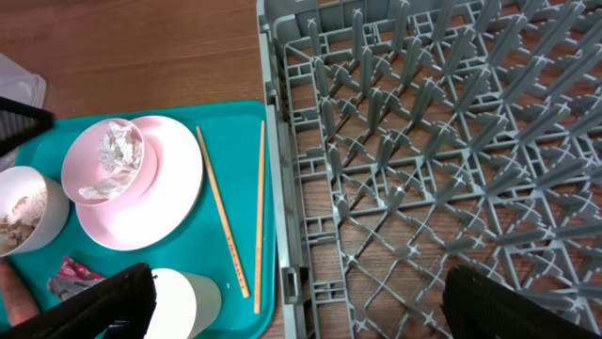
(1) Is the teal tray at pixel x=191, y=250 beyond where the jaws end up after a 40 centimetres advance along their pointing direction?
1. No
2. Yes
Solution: 1
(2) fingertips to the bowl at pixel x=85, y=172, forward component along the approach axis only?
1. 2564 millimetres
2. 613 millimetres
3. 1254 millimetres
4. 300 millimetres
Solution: 4
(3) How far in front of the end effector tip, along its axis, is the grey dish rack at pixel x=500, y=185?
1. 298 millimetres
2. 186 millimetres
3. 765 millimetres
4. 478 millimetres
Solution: 2
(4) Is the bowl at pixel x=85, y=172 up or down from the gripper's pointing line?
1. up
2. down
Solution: 2
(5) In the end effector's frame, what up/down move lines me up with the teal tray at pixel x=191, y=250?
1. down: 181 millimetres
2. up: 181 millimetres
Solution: 1
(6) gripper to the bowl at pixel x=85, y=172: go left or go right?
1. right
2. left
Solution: 2
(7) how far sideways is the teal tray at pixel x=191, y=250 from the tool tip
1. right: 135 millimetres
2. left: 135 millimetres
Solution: 2
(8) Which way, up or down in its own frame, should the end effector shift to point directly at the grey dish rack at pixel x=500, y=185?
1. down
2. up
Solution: 1
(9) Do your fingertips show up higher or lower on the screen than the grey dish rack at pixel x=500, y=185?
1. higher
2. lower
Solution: 2
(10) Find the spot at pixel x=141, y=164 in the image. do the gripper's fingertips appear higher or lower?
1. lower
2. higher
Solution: 1
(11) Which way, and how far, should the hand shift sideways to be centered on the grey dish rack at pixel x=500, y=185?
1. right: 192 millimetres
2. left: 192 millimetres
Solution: 1
